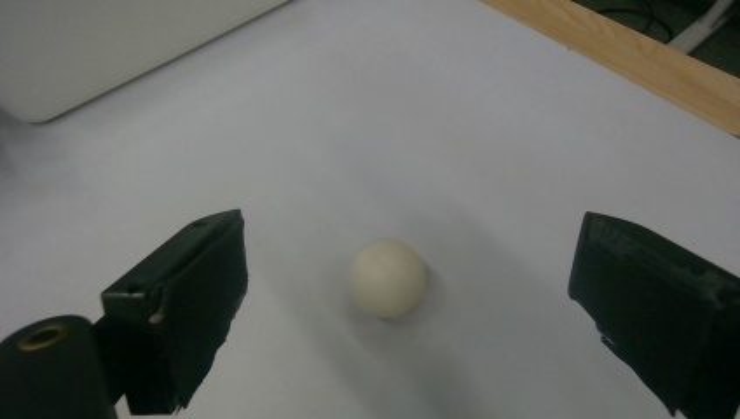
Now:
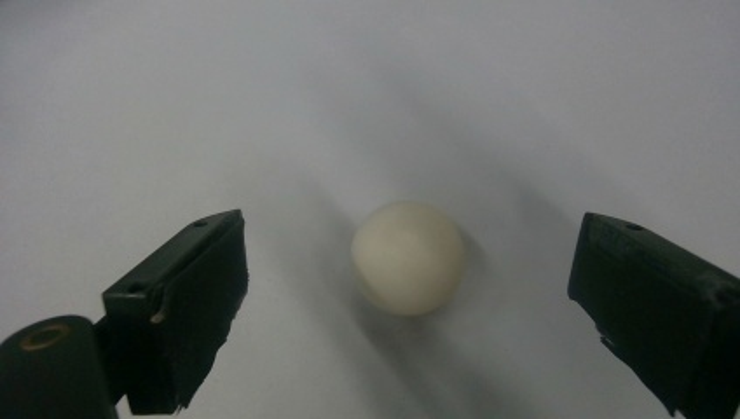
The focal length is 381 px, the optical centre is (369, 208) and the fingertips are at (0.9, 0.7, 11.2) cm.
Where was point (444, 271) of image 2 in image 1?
[415, 284]
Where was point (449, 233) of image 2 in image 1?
[415, 261]
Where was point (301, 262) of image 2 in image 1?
[303, 284]
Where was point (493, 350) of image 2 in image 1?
[453, 345]
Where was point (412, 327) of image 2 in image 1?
[392, 330]
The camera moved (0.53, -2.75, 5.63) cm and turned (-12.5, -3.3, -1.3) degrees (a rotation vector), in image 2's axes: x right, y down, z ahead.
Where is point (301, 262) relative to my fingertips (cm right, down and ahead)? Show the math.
Match in image 1: (303, 284)
Lens distortion: small
Without the rotation = (303, 284) rotated by (12.5, 3.3, 1.3) degrees = (326, 198)
Disparity in y = 198 − 262 = -64 px
Pixels from centre = 198 − 208 = -10 px
Depth = (focal length × move down − pixels from centre × move ahead) ÷ disparity = (381 × (-2.75) − (-10) × 5.63) ÷ (-64) = (-1047.75 − (-56.3)) ÷ (-64) = -991.45 ÷ (-64) = 15.5 cm
Right of the camera = (x − centre x) × depth ÷ focal length = (301 − 369) × 15.5 ÷ 381 = -2.8 cm
Down from the camera = (y − centre y) × depth ÷ focal length = (262 − 208) × 15.5 ÷ 381 = 2.2 cm
From the fingertips = (right, down, depth) − fingertips = (-2.8, 2.2, 15.5) − (0.9, 0.7, 11.2) = (-3.7, 1.5, 4.3) cm
Between the fingers? no
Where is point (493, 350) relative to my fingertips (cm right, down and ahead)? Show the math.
Match in image 1: (453, 345)
Lens distortion: small
Without the rotation = (453, 345) rotated by (12.5, 3.3, 1.3) degrees = (469, 260)
Disparity in y = 260 − 350 = -90 px
Pixels from centre = 260 − 208 = 52 px
Depth = (focal length × move down − pixels from centre × move ahead) ÷ disparity = (381 × (-2.75) − 52 × 5.63) ÷ (-90) = (-1047.75 − 292.76) ÷ (-90) = -1340.51 ÷ (-90) = 14.9 cm
Right of the camera = (x − centre x) × depth ÷ focal length = (493 − 369) × 14.9 ÷ 381 = 4.8 cm
Down from the camera = (y − centre y) × depth ÷ focal length = (350 − 208) × 14.9 ÷ 381 = 5.6 cm
From the fingertips = (right, down, depth) − fingertips = (4.8, 5.6, 14.9) − (0.9, 0.7, 11.2) = (3.9, 4.9, 3.7) cm
Between the fingers? no
